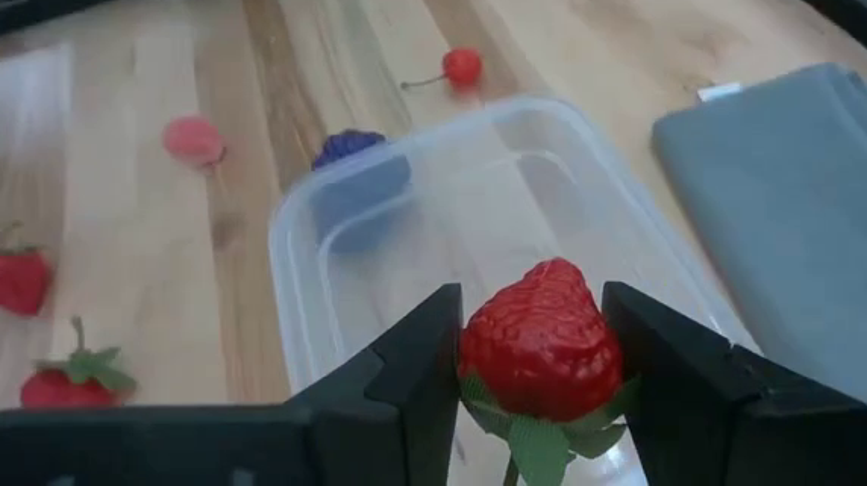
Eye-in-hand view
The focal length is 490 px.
On which side, left or right, of the fingers is the pink fruit at (x=190, y=138)?
[1] right
[2] left
=> [2] left
Robot, how far forward along the tool axis is the pink fruit at (x=190, y=138) from your fingertips?
[1] 35.4 centimetres
[2] 11.2 centimetres
[3] 19.9 centimetres
=> [3] 19.9 centimetres
How far is the red strawberry at (x=540, y=344) from where the fingertips are?
[1] 12.5 centimetres
[2] 5.7 centimetres
[3] 2.6 centimetres
[4] 1.2 centimetres
=> [3] 2.6 centimetres
